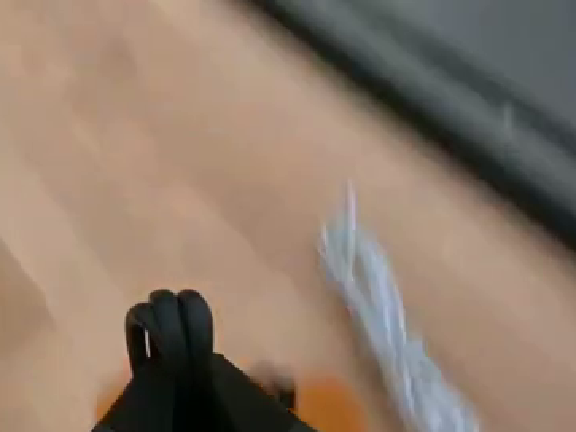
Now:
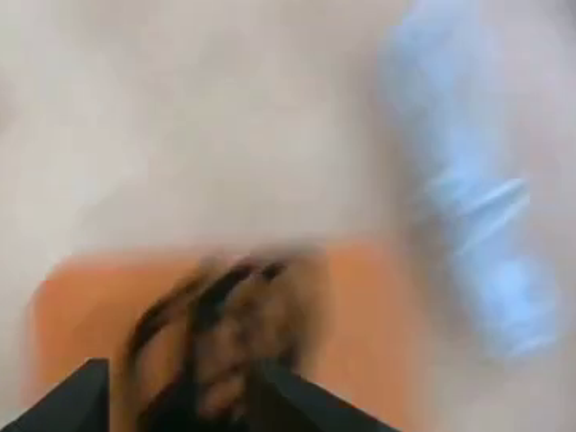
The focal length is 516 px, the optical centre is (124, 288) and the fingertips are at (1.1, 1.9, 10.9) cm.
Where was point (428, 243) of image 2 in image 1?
[380, 386]
